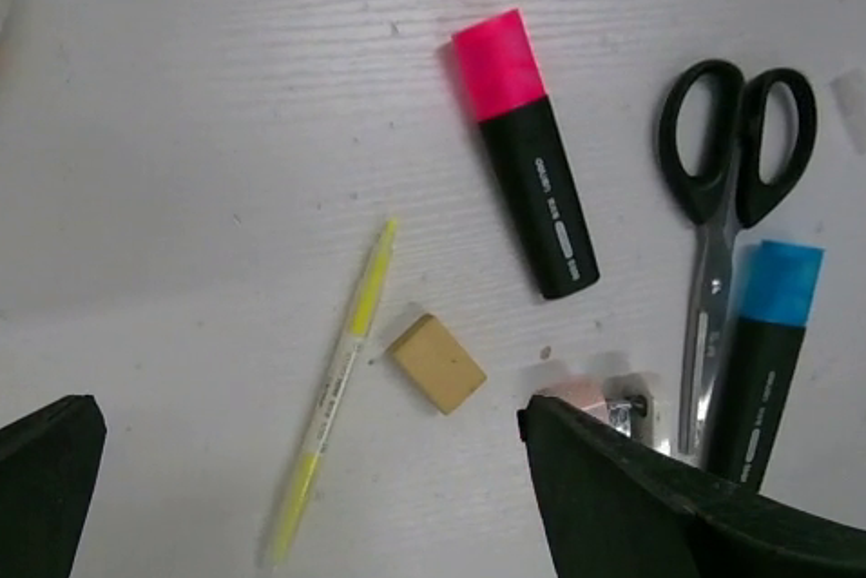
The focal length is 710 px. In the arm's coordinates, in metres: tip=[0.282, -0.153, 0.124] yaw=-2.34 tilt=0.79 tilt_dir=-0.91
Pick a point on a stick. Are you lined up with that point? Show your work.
Stick: at (332, 392)
Spot straight below the gripper: (281, 342)
Gap right in the image ≈ 0.019 m
Gap up in the image ≈ -0.019 m
Image right, in the arm's axes = (cos(yaw), sin(yaw)) = (cos(-2.34), sin(-2.34)) = (-0.696, -0.718)
Image up, in the arm's axes = (-sin(yaw), cos(yaw)) = (0.718, -0.696)
Move = gap right × image right + gap up × image up = 0.019 × (-0.696, -0.718) + (-0.019) × (0.718, -0.696) = (-0.027, 0.000) m
Goal = tip + move = (0.282, -0.153) + (-0.027, 0.000) = (0.255, -0.153) m
Distance to move = √((-0.027)² + 0.000²) = 0.027 m
Lined up (within 0.02 m)? 0.027 ≥ 0.02, so no
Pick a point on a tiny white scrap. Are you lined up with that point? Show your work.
Tiny white scrap: at (856, 107)
Spot straight below the gripper: (281, 342)
Gap right in the image ≈ 0.236 m
Gap up in the image ≈ 0.091 m
Image right, in the arm's axes = (cos(yaw), sin(yaw)) = (cos(-2.34), sin(-2.34)) = (-0.696, -0.718)
Image up, in the arm's axes = (-sin(yaw), cos(yaw)) = (0.718, -0.696)
Move = gap right × image right + gap up × image up = 0.236 × (-0.696, -0.718) + 0.091 × (0.718, -0.696) = (-0.099, -0.233) m
Goal = tip + move = (0.282, -0.153) + (-0.099, -0.233) = (0.183, -0.386) m
Distance to move = √((-0.099)² + (-0.233)²) = 0.253 m
Lined up (within 0.02 m)? 0.253 ≥ 0.02, so no
